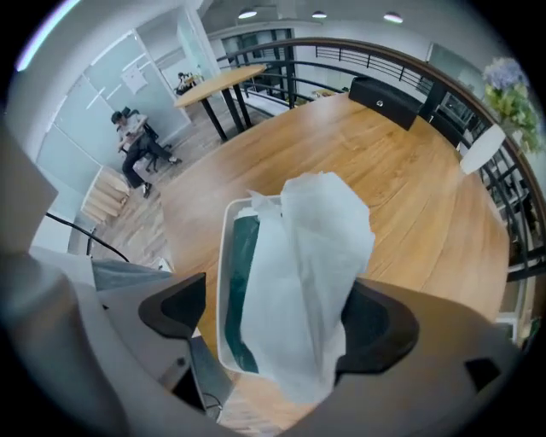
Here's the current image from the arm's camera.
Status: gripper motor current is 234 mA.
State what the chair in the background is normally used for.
Sitting on

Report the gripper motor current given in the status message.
The gripper motor current is 234 mA.

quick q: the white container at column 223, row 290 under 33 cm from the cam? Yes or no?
yes

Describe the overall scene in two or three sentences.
A gripper is over a curved table with a light brown top, where a pale tray holds crumpled white sheets and something dark green. A black box and a white vase of flowers are near a dark railing at the far side. In the background, a person sits on a chair near a smaller table and a glass-like wall.

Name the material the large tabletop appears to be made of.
Wood, or a wood-look surface

